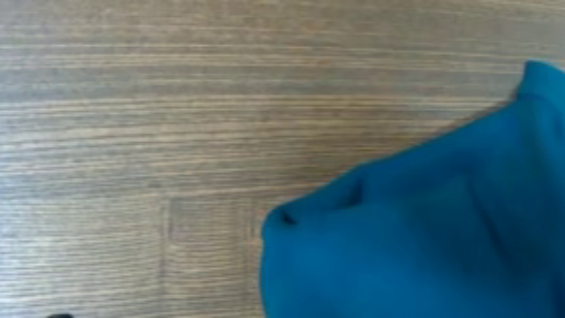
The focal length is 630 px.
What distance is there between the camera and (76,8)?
299 millimetres

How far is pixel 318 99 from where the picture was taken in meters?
0.31

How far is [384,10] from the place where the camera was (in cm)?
32.2

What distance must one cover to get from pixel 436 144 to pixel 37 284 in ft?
0.61

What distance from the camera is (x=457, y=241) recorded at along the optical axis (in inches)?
11.26

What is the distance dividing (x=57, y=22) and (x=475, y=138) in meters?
0.20

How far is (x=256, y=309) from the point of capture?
291 millimetres

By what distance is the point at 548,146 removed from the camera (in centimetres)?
29.9

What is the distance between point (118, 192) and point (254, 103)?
0.234 ft

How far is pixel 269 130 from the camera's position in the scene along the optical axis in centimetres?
30.4

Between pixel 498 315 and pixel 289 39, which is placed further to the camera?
pixel 289 39

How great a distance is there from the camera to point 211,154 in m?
0.30

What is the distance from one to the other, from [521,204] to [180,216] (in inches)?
6.26

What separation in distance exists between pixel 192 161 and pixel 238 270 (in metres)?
0.05

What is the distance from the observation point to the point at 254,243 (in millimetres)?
295

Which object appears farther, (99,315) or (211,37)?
(211,37)

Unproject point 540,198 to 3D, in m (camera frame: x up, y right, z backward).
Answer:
(-0.020, 0.125, -0.290)

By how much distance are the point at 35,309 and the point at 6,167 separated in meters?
0.06

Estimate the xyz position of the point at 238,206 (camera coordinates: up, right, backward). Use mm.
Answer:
(-21, -18, -297)

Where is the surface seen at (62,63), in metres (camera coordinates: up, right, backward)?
(0.043, -0.095, -0.295)

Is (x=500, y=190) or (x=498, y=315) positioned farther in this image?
(x=500, y=190)
